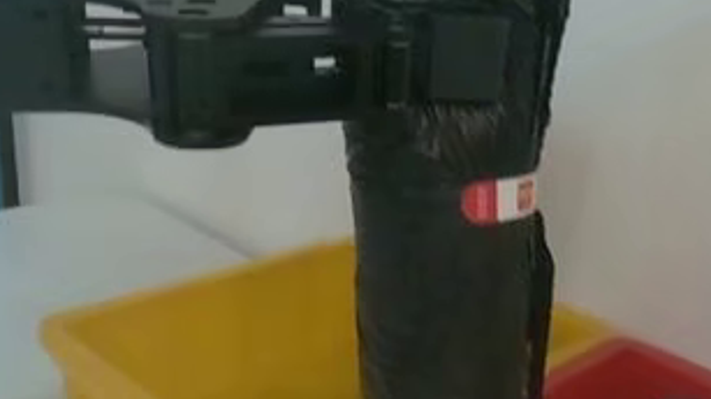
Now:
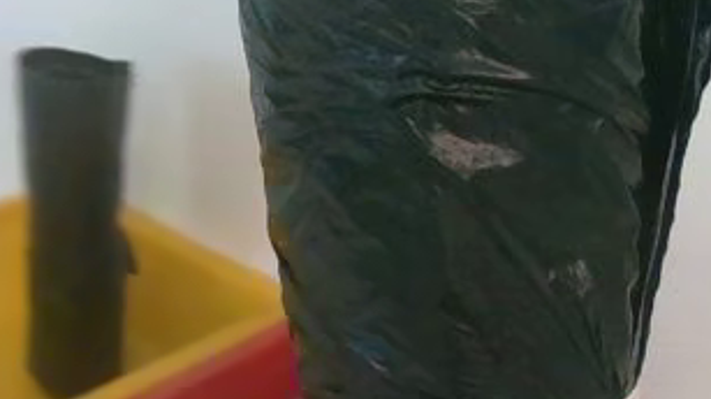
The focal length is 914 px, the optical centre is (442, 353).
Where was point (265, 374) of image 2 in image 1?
[589, 389]
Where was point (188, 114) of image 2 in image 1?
hidden
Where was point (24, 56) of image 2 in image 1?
hidden
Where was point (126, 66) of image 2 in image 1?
hidden
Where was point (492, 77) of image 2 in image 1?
moved
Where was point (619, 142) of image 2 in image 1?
on the gripper
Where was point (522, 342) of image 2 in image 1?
moved
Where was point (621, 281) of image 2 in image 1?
on the gripper
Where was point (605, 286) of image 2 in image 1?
on the gripper
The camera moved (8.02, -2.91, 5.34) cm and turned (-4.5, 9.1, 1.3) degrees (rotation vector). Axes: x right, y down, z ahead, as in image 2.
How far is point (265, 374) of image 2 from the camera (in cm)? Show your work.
Match in image 1: (589, 389)
Lens distortion: small
With the camera's turn undone = (589, 389) rotated by (4.5, -9.1, -1.3) degrees = (442, 315)
Disparity in x = 442 - 265 = 177 px
Pixels from centre = 442 - 442 = 0 px
Depth = (focal length * move right - pixels from centre * move ahead) / disparity = (914 * 8.02 - 0 * 5.34) / 177 = (7330.28 - 0) / 177 = 7330.28 / 177 = 41.4 cm
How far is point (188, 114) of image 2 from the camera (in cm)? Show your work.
Match in image 1: hidden, so can't triangulate
Estimated depth: about 45.0 cm
